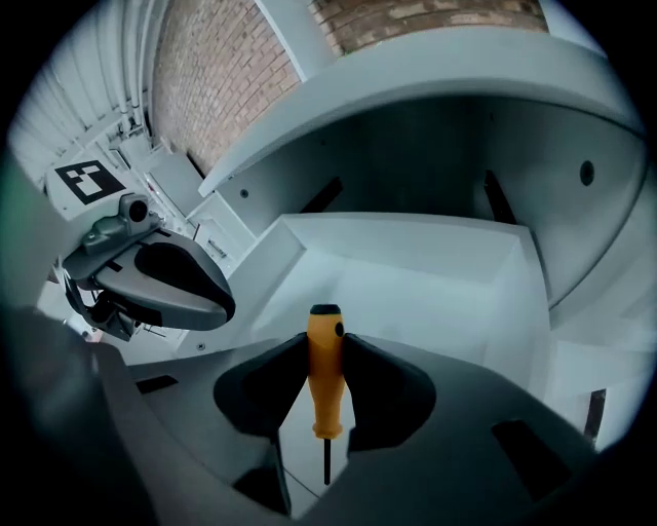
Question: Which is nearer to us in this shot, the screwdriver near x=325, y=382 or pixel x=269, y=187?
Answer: Looks like the screwdriver near x=325, y=382.

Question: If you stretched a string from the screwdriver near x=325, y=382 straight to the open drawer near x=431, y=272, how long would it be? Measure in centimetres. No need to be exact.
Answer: I'd say 17 centimetres.

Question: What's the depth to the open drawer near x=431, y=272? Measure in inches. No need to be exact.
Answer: It's 7 inches away.

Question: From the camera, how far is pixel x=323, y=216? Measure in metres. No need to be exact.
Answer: Its depth is about 0.21 metres.

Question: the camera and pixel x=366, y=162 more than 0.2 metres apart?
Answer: yes

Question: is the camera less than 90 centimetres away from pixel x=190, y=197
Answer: no

